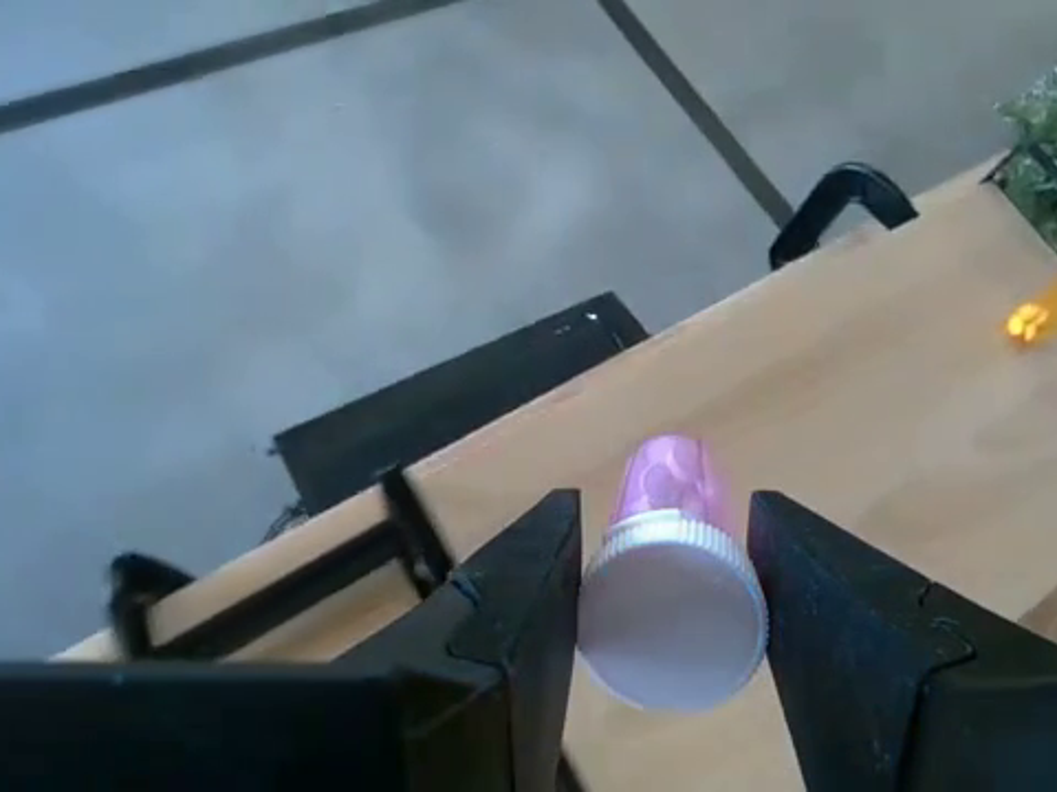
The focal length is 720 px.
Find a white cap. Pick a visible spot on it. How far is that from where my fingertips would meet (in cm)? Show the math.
Where the fingertips would meet: pixel (678, 526), depth: about 11.0 cm
White cap: pixel (674, 619), depth: about 9.1 cm
Forward = object depth - fingertip depth = 9.1 - 11.0 = -1.9 cm
Right of the fingertips: about -0.2 cm
Down from the fingertips: about 0.9 cm
Total distance = sqrt(forward^2 + right^2 + down^2) = sqrt((-1.9)^2 + (-0.2)^2 + 0.9^2) = 2.1 cm
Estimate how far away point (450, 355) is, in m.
1.407
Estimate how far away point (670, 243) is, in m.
1.600
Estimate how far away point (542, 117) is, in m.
1.678
